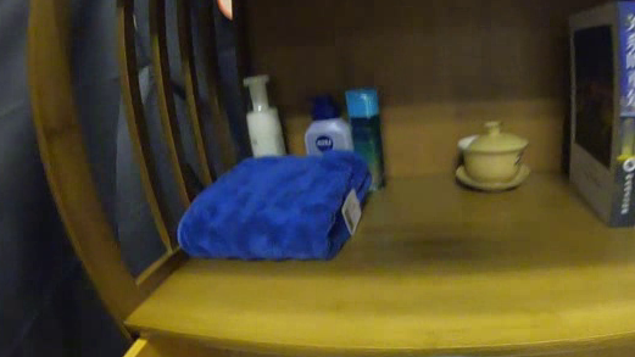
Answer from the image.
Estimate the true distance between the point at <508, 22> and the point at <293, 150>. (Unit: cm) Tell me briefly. The 3D distance between the point at <508, 22> and the point at <293, 150> comes to 37.1 cm.
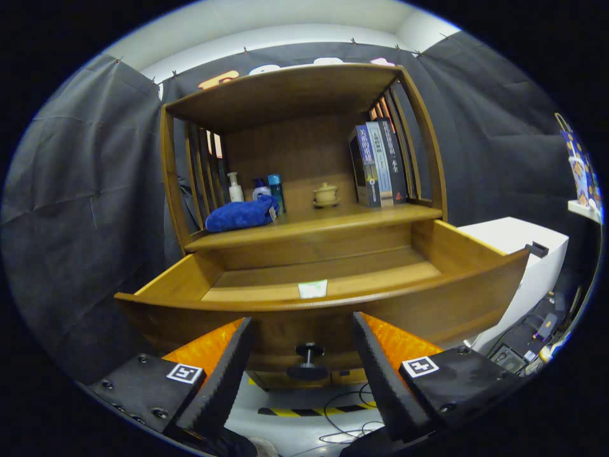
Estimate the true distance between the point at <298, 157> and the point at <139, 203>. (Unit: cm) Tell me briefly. The 3D distance between the point at <298, 157> and the point at <139, 203> comes to 83.7 cm.
